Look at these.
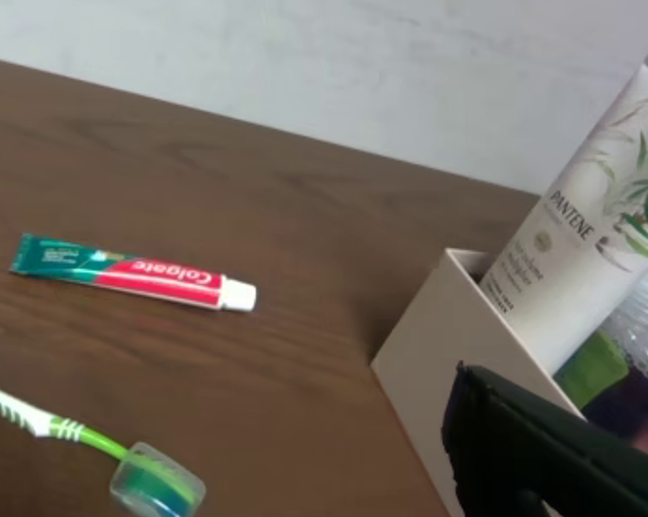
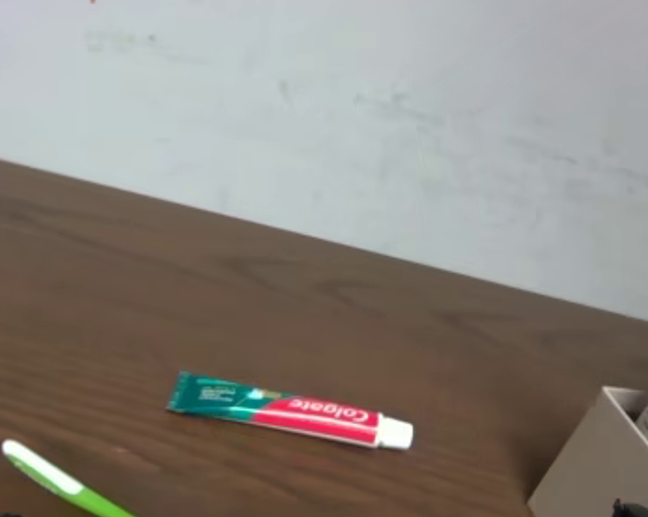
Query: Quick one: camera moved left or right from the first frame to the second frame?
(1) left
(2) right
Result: 1
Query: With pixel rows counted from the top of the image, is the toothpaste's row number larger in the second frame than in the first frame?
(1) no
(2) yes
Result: 2
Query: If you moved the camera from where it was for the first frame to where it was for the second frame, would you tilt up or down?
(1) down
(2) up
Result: 2
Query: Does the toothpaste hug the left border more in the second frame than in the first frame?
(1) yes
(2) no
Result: 2
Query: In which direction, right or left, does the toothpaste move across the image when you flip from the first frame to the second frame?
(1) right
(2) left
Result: 1
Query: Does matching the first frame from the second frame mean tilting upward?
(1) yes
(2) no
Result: 2
